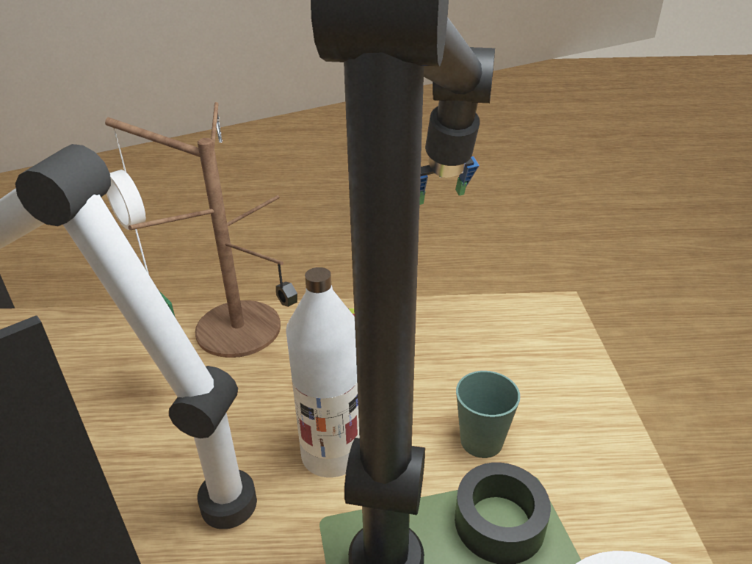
Q: What distance separates the cup @ 487,400 from the camera?
A: The depth is 35.9 inches.
Q: Tell me the distance between the camera and the bottle @ 324,376.
A: The depth is 29.7 inches.
Q: When you look at this picture and think about how far things are from the camera, which would you say is nearer, the surface at 398,515 or the surface at 417,398?
A: Looks like the surface at 398,515.
Q: Is the surface at 80,176 nearer the camera than the surface at 507,481, or is it the reverse?
A: Looks like the surface at 80,176.
Q: Answer this for the image: the surface at 321,458 closer to the camera than the surface at 39,423? (yes/no)
A: No.
